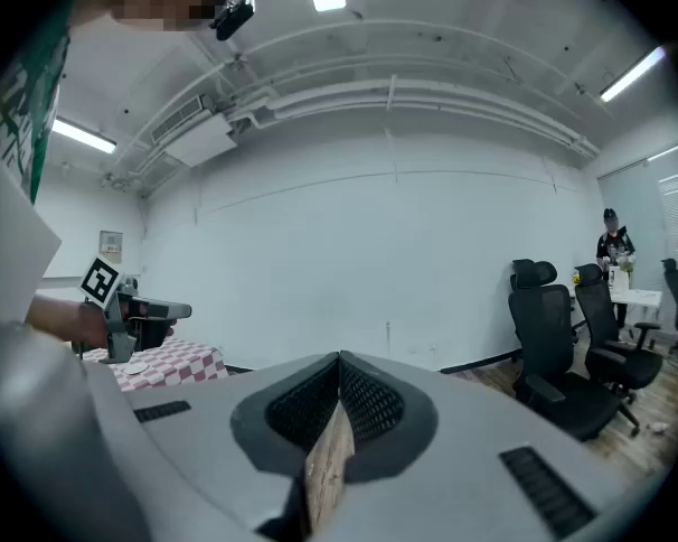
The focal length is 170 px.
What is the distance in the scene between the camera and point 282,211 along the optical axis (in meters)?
1.67

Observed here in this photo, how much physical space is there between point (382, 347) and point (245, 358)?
1.59 m

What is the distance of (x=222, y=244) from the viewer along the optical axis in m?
1.80

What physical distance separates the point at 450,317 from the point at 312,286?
1378 mm

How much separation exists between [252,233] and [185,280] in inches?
52.97

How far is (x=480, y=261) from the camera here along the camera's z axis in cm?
137.8

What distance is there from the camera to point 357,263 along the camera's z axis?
61.51 inches

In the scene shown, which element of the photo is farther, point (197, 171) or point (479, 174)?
point (197, 171)

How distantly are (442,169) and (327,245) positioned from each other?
4.712 feet

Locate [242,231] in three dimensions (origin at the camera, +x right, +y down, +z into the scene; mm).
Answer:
(-1100, -450, 1748)

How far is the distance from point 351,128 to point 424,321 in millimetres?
2192

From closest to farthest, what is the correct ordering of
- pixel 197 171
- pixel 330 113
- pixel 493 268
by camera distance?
pixel 493 268 → pixel 330 113 → pixel 197 171

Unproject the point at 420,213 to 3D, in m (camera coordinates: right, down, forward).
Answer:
(0.772, -0.549, 1.470)

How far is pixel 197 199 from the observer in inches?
73.89

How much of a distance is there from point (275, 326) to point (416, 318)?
142.5cm

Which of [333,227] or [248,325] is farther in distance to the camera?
[248,325]

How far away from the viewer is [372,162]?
153.1cm

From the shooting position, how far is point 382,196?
1.52m

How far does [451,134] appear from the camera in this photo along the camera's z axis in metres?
1.39

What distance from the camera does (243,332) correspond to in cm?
175.6

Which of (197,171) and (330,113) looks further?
(197,171)

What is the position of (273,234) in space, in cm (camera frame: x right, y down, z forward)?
(-68.6, -38.0, 168.6)

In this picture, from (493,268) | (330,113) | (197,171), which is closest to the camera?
(493,268)
